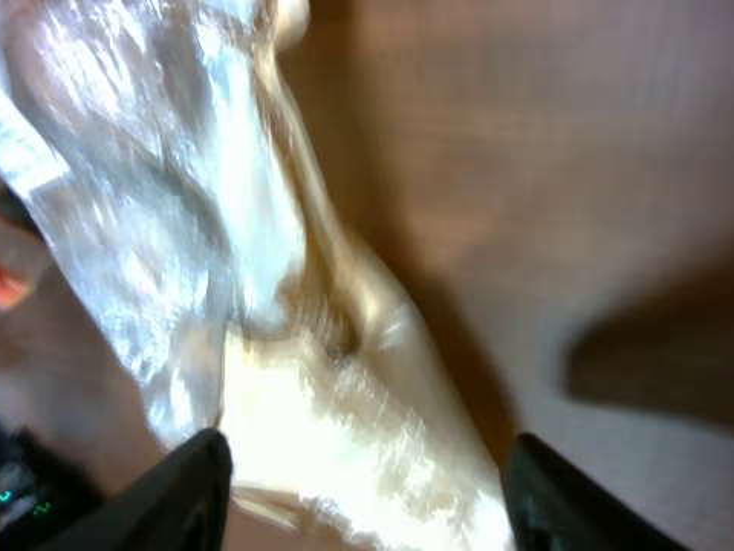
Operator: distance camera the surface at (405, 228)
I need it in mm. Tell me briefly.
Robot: Maybe 108mm.
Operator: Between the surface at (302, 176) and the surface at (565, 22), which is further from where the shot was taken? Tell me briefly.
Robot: Looks like the surface at (302, 176).
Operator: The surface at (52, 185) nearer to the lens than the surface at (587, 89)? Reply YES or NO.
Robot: NO
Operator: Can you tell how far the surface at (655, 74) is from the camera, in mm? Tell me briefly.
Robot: The depth is 69mm.
